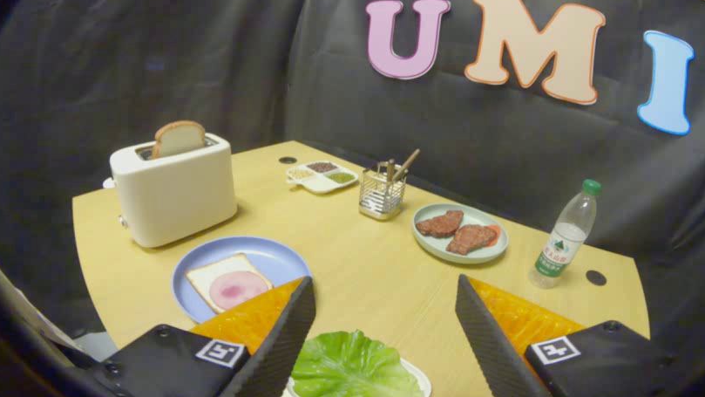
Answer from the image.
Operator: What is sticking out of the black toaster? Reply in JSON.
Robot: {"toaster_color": "white", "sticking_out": "a slice of bread", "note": "the toaster is white, not black"}
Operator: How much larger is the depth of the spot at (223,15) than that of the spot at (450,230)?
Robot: roughly 15.0 cm
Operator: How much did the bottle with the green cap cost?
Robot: The photo doesn't show what the bottle cost, so I can't tell.
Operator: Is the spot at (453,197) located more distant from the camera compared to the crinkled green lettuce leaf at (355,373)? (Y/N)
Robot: Y
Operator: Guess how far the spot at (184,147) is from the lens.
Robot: roughly 41.1 cm
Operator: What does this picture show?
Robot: A two-fingered gripper reaches over a wooden table set with a toaster, plates of food, a small metal basket and a clear bottle, with large colourful letters on a dark cloth behind.
